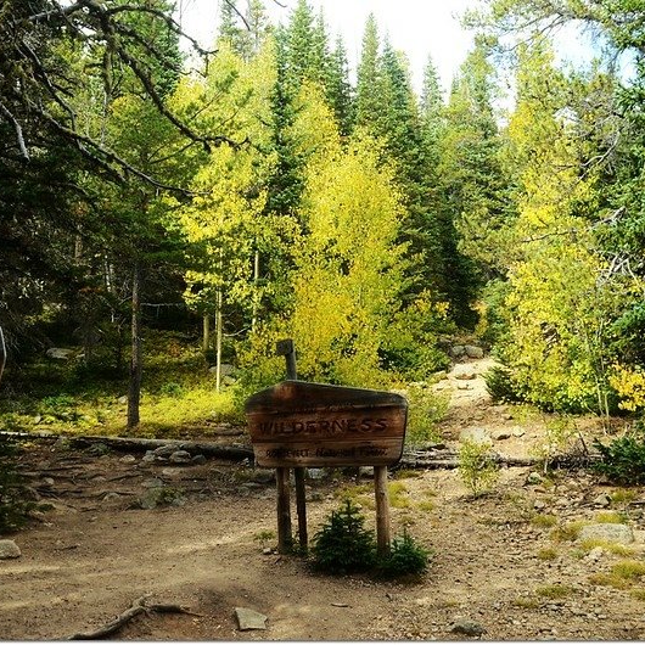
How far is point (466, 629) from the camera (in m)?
5.098
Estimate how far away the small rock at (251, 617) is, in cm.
507.0
